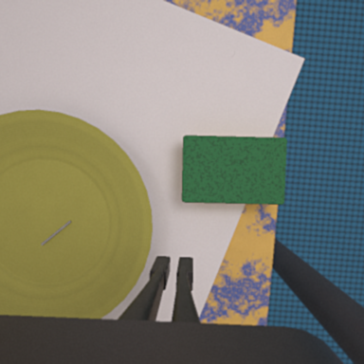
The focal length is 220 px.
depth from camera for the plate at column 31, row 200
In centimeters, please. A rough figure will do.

26 cm.

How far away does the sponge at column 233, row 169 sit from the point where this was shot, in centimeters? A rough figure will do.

23 cm.

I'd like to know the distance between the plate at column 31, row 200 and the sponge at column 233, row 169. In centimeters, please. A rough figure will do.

23 cm.

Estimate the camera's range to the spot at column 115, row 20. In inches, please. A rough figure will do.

10 in.

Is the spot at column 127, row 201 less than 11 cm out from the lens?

Nope.

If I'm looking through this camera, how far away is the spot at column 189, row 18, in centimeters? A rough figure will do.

25 cm.

